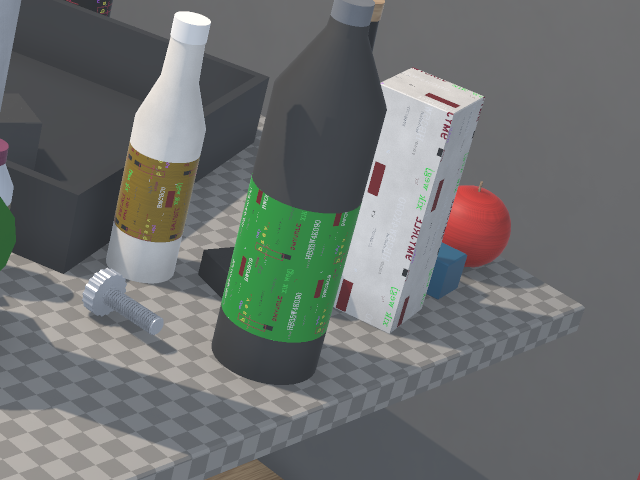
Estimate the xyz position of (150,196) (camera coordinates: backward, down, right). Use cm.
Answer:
(-138.1, -3.6, -14.1)

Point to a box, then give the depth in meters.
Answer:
[407, 197], 1.391 meters

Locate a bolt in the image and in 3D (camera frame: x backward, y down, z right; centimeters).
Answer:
(113,298), at (-133.4, 4.7, -16.6)

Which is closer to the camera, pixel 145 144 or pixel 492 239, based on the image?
pixel 145 144

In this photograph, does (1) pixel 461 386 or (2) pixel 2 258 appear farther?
(1) pixel 461 386

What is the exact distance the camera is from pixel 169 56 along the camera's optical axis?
1349 millimetres

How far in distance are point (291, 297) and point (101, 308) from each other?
0.17 m

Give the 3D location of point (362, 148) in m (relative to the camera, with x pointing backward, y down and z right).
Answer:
(-1.241, -0.068, 0.032)

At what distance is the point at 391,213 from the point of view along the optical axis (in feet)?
4.60

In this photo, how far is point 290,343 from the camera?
1303 mm

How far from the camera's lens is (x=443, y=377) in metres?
1.44

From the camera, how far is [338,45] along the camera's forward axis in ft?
4.00

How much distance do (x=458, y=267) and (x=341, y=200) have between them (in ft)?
0.98

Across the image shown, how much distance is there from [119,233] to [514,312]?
1.242 feet

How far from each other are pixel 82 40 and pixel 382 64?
45.7cm

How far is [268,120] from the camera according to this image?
4.107ft

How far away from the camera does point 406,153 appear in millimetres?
1379

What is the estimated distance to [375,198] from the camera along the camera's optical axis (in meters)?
1.41

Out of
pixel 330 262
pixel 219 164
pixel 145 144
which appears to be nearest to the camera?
pixel 330 262
